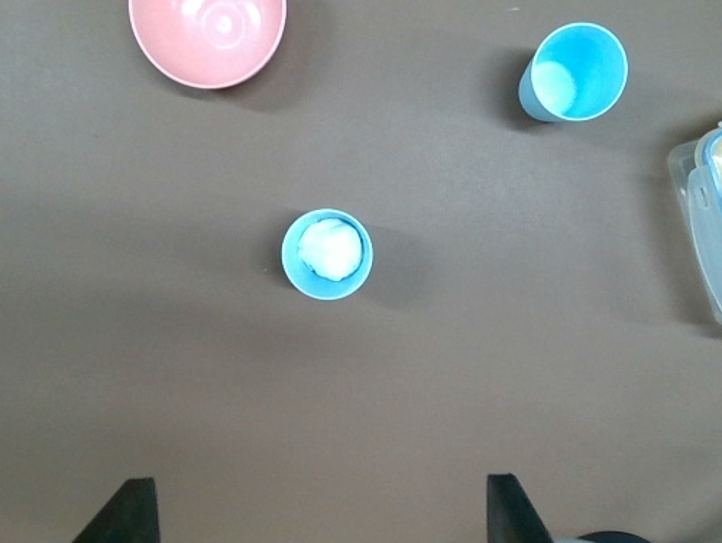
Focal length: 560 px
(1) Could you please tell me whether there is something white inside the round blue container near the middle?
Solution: Yes, there is
(2) How far into the scene is pixel [404, 498], counting from the camera, in centimetres? Roughly is fine.
Solution: Approximately 59 centimetres.
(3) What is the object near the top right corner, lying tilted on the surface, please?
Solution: A blue cup
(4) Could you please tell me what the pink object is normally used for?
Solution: Holding food
(5) Give the depth of the pink bowl at pixel [206, 6] relative to the camera. Give it in centimetres. Roughly is fine.
Solution: Approximately 52 centimetres.
